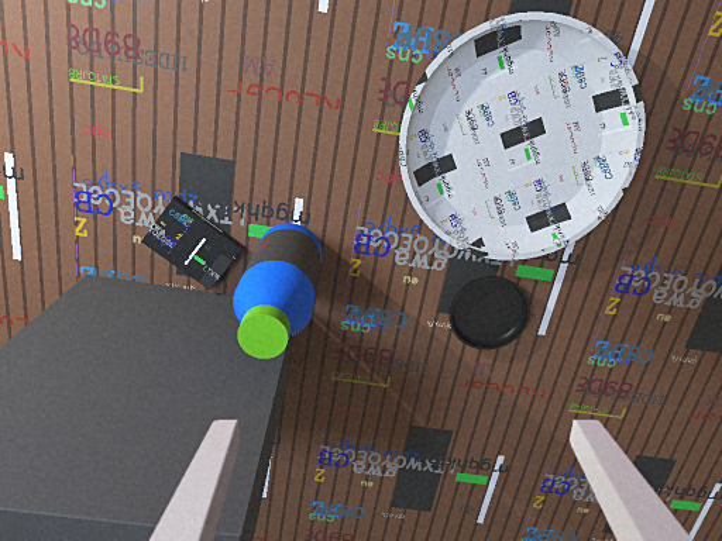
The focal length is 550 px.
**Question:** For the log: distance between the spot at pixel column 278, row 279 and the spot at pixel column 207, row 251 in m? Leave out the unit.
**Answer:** 0.121

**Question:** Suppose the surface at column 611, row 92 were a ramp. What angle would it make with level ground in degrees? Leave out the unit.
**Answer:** 35

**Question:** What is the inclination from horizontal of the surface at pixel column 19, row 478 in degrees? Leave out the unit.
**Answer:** 90

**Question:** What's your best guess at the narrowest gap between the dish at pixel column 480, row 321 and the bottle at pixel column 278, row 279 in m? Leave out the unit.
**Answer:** 0.115

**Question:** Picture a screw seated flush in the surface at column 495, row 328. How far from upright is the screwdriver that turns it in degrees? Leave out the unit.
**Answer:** 1

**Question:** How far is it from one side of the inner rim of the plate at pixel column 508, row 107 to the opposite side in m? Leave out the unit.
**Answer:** 0.170

